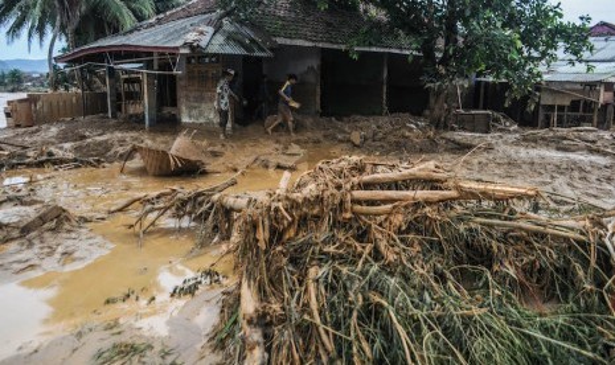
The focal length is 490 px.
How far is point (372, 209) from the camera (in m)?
3.908
